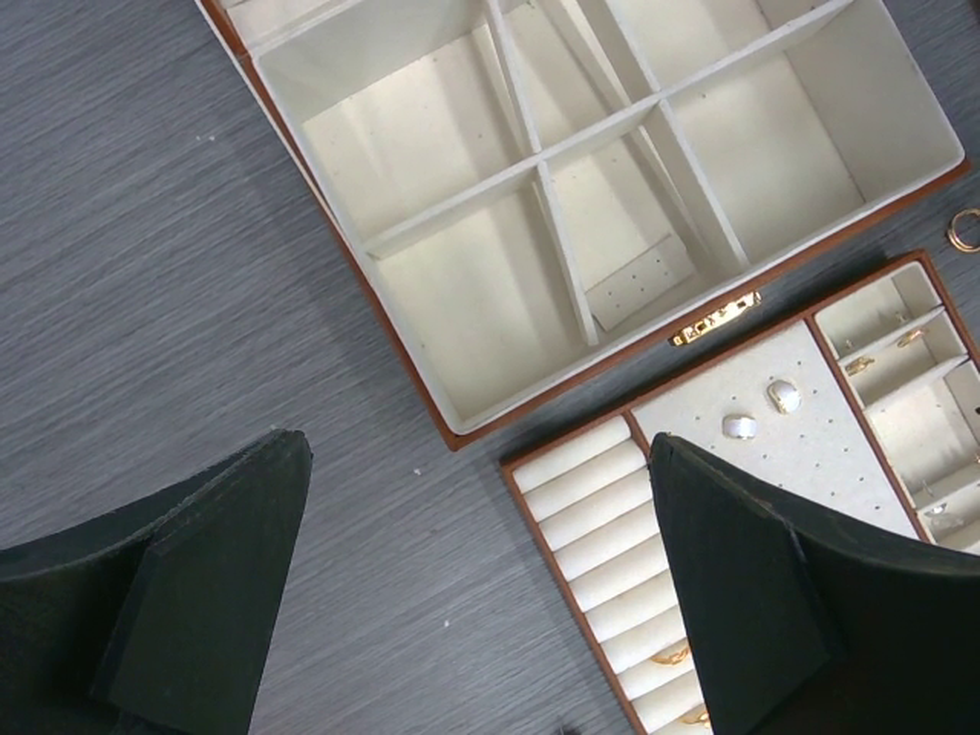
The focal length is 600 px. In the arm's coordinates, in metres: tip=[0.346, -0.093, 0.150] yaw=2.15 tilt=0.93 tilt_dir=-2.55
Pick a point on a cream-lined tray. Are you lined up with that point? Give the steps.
Cream-lined tray: at (879, 443)
Spot straight below the gripper: (481, 430)
Offset right in the image ≈ 0.176 m
Offset up in the image ≈ -0.006 m
Image right, in the arm's axes = (cos(yaw), sin(yaw)) = (cos(2.15), sin(2.15)) = (-0.547, 0.837)
Image up, in the arm's axes = (-sin(yaw), cos(yaw)) = (-0.837, -0.547)
Move = offset right × image right + offset up × image up = 0.176 × (-0.547, 0.837) + (-0.006) × (-0.837, -0.547) = (-0.091, 0.151) m
New position = tip + move = (0.346, -0.093) + (-0.091, 0.151) = (0.255, 0.058) m
Length of the move = √((-0.091)² + 0.151²) = 0.176 m
Lined up (within 0.02 m)? 0.176 ≥ 0.02, so no
